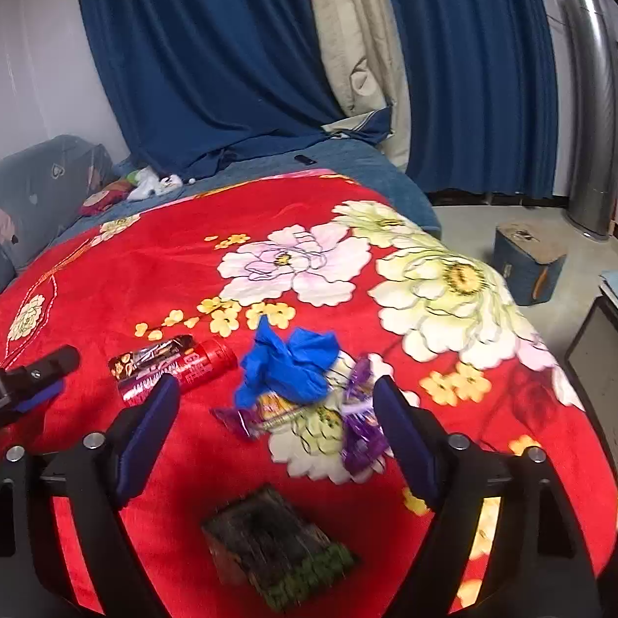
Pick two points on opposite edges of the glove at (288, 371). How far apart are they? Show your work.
True size ≈ 5.2 cm
Endpoints: (241, 360), (326, 380)
Size in pixels = √((326 − 241)² + (380 − 360)²) = 87 px
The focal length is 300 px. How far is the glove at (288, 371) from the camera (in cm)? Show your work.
Distance from the camera = focal length × true size ÷ size in pixels = 300 × 5.2 ÷ 87 = 17.9 cm
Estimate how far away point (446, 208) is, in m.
1.583
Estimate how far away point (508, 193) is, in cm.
143.8
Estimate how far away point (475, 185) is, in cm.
145.8
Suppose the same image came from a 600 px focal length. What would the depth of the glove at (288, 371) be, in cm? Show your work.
Distance from the camera = focal length × true size ÷ size in pixels = 600 × 5.2 ÷ 87 = 35.9 cm
